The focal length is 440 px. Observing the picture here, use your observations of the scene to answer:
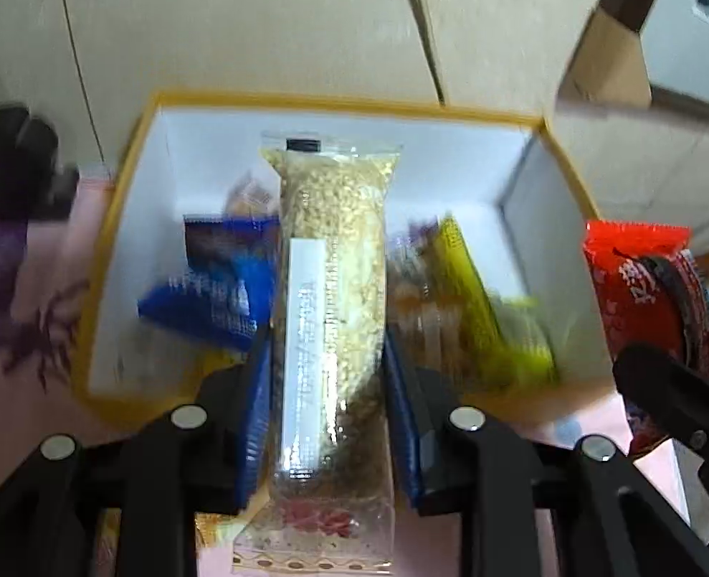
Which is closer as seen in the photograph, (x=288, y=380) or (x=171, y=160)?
(x=288, y=380)

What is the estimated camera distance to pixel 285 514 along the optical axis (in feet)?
0.354

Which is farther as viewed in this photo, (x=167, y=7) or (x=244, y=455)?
(x=167, y=7)

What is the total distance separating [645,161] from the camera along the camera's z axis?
1.708ft

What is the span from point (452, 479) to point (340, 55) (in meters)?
0.353

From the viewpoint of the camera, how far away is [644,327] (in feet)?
0.379

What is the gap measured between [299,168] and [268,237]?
194 mm

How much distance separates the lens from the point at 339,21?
31.0 centimetres

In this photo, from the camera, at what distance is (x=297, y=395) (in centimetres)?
10.8

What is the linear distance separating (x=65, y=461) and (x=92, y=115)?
0.391m

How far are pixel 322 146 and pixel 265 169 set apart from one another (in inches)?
9.76

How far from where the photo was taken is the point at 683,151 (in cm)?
50.9

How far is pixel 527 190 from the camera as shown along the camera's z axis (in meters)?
0.376

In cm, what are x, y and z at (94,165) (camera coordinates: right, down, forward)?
(-26.8, -12.0, 38.6)

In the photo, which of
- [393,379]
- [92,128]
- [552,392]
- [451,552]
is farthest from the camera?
[92,128]

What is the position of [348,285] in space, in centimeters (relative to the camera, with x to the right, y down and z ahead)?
(-0.1, -0.1, 11.4)

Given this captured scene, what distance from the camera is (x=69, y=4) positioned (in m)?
0.242
